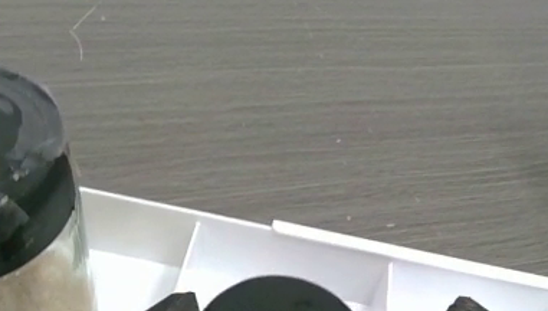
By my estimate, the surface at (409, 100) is 0.39 meters from the camera.
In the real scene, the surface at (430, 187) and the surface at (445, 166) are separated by 0.02 meters, point to point.
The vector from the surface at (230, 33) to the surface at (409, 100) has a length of 0.12 meters.
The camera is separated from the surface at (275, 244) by 0.25 meters.
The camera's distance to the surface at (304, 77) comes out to 0.39 meters.
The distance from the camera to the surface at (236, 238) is 0.25 meters.
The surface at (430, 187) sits 0.34 meters from the camera.
